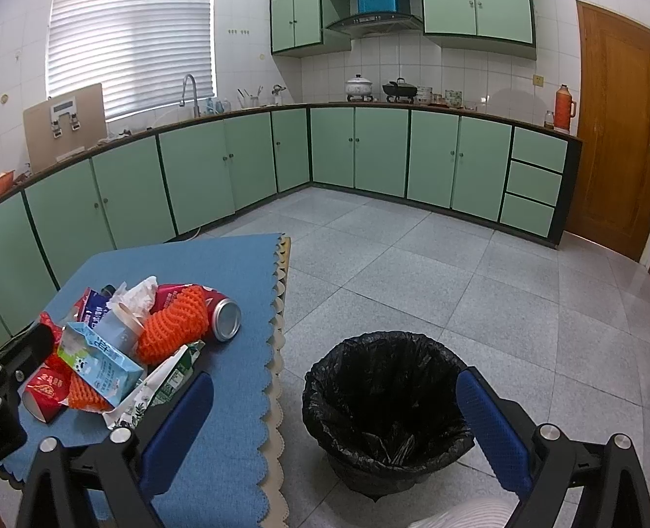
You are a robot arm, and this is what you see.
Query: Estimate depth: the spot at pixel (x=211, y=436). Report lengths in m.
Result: about 0.25 metres
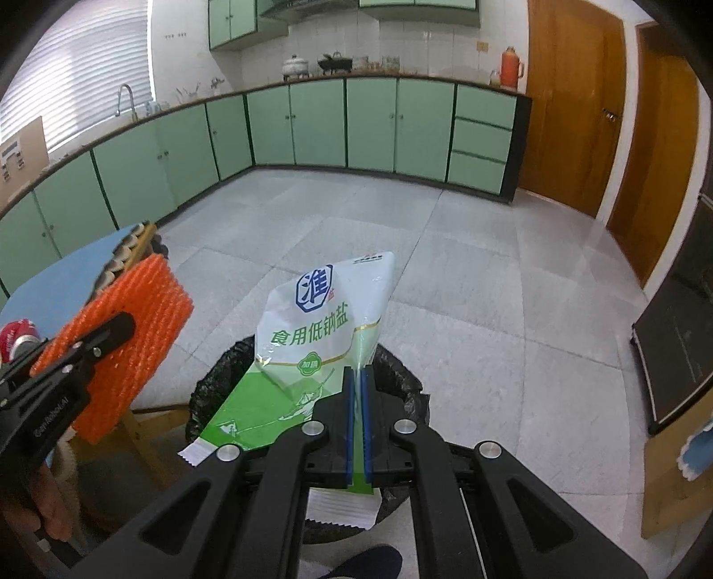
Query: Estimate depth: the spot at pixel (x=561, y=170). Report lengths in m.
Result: about 1.56 metres
